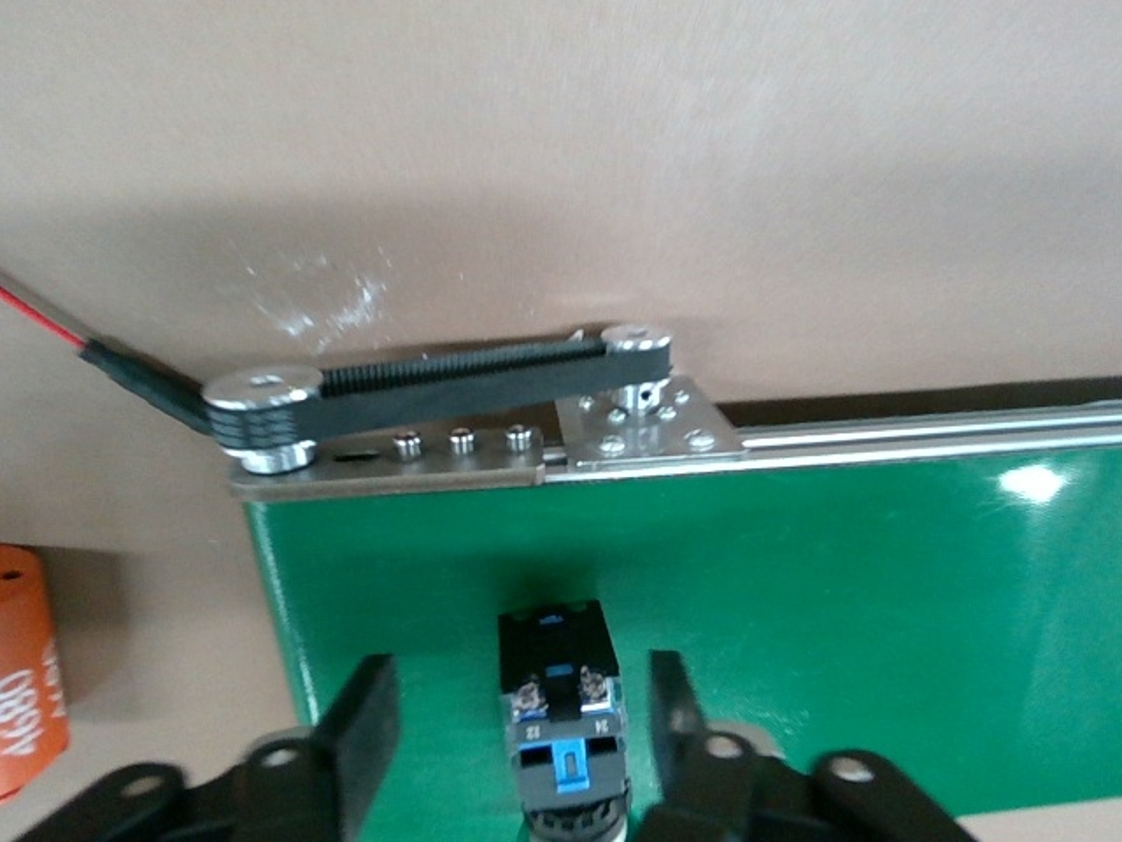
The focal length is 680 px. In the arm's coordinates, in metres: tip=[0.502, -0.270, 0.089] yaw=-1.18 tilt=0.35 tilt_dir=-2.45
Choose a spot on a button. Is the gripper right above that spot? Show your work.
Button: at (558, 663)
Spot straight below the gripper: (523, 681)
Gap right in the picture ≈ 0.009 m
Gap up in the picture ≈ -0.002 m
Picture right, in the arm's axes = (cos(yaw), sin(yaw)) = (cos(-1.18), sin(-1.18)) = (0.381, -0.925)
Picture up, in the arm's axes = (-sin(yaw), cos(yaw)) = (0.925, 0.381)
Move = gap right × picture right + gap up × picture up = 0.009 × (0.381, -0.925) + (-0.002) × (0.925, 0.381) = (0.002, -0.009) m
Goal = tip + move = (0.502, -0.270) + (0.002, -0.009) = (0.504, -0.279) m
Distance to move = √(0.002² + (-0.009)²) = 0.009 m
Lined up (within 0.02 m)? 0.009 < 0.02, so yes
